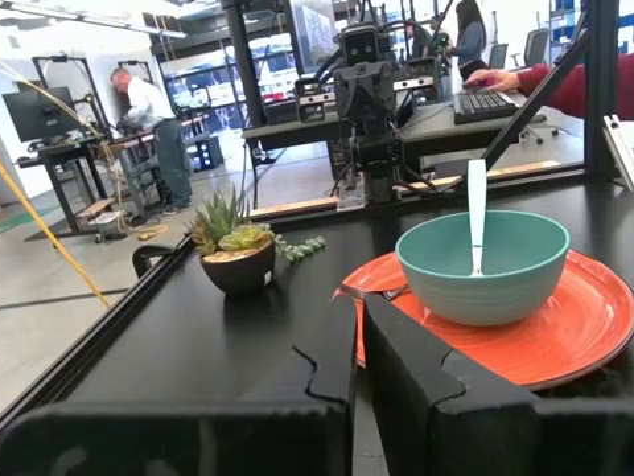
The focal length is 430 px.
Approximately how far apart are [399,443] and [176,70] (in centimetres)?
554.5

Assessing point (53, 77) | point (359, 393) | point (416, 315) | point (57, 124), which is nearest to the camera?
point (359, 393)

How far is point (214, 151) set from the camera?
16.772 feet

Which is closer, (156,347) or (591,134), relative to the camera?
(156,347)

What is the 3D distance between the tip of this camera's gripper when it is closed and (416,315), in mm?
327

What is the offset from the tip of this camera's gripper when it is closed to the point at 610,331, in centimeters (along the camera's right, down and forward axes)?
(21.1, 5.0, 20.9)

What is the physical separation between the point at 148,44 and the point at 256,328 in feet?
18.297

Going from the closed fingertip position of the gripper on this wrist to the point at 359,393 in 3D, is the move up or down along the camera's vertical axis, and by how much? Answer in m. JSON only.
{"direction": "down", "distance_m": 0.107}

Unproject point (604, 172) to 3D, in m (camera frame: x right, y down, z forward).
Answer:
(0.466, -0.106, 0.682)

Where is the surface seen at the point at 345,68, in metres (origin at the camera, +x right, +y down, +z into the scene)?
(0.037, -0.219, 0.552)

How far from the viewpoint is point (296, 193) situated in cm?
330.2

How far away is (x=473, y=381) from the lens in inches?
2.45

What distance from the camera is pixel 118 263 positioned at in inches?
138.90

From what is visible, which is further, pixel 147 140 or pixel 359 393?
pixel 147 140

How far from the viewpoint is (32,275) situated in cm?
366.5

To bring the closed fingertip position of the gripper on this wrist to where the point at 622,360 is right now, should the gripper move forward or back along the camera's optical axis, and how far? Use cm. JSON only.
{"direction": "forward", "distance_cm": 21.0}

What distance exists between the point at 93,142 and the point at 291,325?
4.489 metres

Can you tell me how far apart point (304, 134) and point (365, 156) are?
1.623 ft

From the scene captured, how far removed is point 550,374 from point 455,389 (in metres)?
0.279

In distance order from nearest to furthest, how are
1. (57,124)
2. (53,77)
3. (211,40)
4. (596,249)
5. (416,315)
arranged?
1. (416,315)
2. (596,249)
3. (57,124)
4. (53,77)
5. (211,40)

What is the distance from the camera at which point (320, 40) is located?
1.323m

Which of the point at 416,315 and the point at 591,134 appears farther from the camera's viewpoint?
the point at 591,134

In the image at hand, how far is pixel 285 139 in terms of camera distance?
3.985ft

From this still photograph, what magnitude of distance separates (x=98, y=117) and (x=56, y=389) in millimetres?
4619

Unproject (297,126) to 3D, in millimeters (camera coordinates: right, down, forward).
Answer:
(-53, -306, 1176)

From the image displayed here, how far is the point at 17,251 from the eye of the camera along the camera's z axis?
4.510 m

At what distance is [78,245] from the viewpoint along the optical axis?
4286 millimetres
